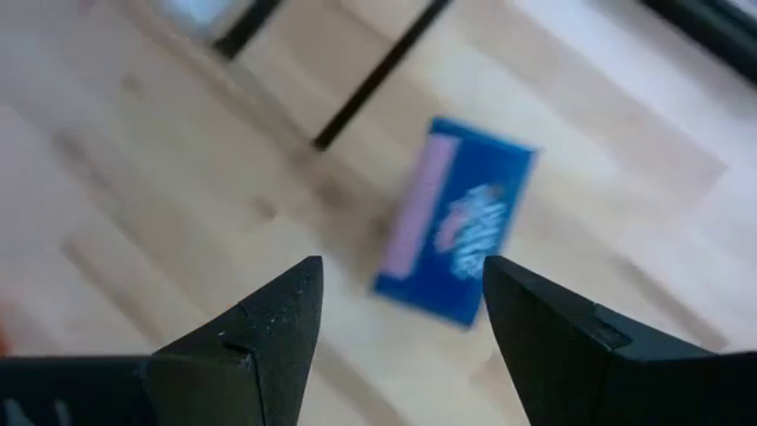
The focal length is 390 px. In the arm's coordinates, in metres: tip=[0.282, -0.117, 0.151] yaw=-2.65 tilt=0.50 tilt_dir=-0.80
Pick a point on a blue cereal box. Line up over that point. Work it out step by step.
Blue cereal box: at (474, 167)
Where the gripper would land: (419, 273)
Error right in the image: about 0.021 m
Error up in the image: about 0.039 m
Image right, in the arm's axes = (cos(yaw), sin(yaw)) = (cos(-2.65), sin(-2.65)) = (-0.882, -0.472)
Image up, in the arm's axes = (-sin(yaw), cos(yaw)) = (0.472, -0.882)
Move = error right * image right + error up * image up = 0.021 * (-0.882, -0.472) + 0.039 * (0.472, -0.882) = (0.000, -0.044) m
Target = tip + move = (0.282, -0.117) + (0.000, -0.044) = (0.282, -0.161) m
Length of the move = sqrt(0.000^2 + (-0.044)^2) = 0.044 m
Lined up before the move (within 0.02 m)? 0.044 >= 0.02, so no
